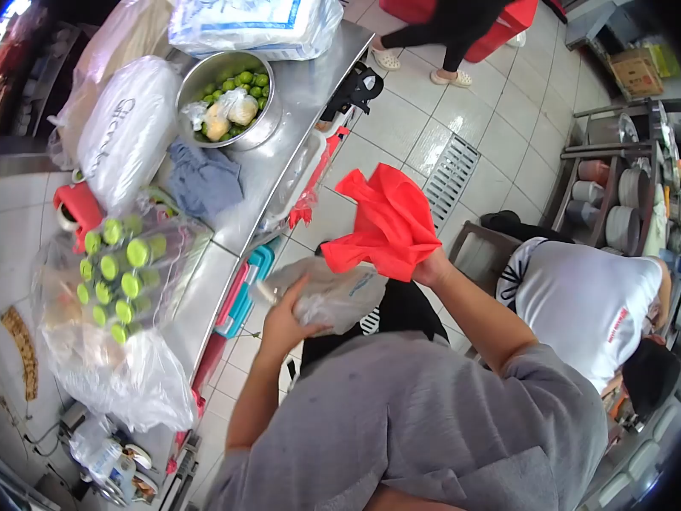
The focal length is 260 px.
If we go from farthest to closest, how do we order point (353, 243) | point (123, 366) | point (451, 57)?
point (451, 57)
point (123, 366)
point (353, 243)

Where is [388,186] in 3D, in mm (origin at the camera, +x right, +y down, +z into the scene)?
(70, -99, 365)

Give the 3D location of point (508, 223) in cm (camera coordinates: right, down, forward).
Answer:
(93.0, -17.5, 122.3)

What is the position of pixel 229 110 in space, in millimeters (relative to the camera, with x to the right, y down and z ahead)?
(-186, -249, 369)

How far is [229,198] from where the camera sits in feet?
1.428

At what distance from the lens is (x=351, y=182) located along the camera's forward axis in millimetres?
393

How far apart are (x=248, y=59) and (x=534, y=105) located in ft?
5.390

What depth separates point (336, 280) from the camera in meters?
0.547

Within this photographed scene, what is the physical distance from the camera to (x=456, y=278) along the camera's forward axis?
423 mm

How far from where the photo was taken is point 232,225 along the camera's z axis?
481mm

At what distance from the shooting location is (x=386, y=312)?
2.389 ft

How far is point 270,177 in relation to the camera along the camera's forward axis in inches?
18.23

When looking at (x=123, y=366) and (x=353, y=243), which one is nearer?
(x=353, y=243)

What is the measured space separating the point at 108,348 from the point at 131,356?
0.069m

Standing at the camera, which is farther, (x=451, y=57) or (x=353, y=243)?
(x=451, y=57)

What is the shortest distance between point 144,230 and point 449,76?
4.619 feet

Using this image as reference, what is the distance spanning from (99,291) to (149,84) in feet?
1.195

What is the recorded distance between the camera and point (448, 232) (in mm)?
1274

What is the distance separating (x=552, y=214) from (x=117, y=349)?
200.9cm

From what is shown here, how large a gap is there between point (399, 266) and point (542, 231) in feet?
4.554

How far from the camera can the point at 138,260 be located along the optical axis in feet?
0.981

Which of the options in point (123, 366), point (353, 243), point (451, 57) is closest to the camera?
point (353, 243)
